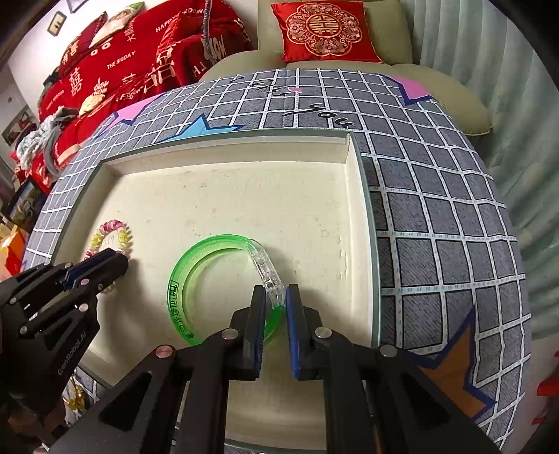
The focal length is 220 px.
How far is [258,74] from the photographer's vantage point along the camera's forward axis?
0.31m

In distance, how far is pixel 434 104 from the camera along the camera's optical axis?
0.23m

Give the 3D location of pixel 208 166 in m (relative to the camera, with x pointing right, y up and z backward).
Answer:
(-0.064, 0.072, -0.196)

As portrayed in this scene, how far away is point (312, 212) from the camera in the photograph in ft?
0.52

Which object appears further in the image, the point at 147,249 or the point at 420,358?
the point at 147,249

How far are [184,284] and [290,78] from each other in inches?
13.68

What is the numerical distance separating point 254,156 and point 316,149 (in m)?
0.06

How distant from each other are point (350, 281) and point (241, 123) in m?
0.21

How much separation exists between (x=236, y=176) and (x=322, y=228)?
9.0cm

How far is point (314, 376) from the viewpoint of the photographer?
0.203ft

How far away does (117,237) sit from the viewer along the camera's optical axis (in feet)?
0.56

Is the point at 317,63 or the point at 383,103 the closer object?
the point at 383,103

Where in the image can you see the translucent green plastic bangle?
[182,279]

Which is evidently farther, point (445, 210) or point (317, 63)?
point (317, 63)

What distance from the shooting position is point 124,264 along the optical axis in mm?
148

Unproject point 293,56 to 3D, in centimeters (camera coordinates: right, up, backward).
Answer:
(7.9, 72.5, -62.4)

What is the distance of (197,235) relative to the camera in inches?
6.31

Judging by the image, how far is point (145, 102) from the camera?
1.172 ft
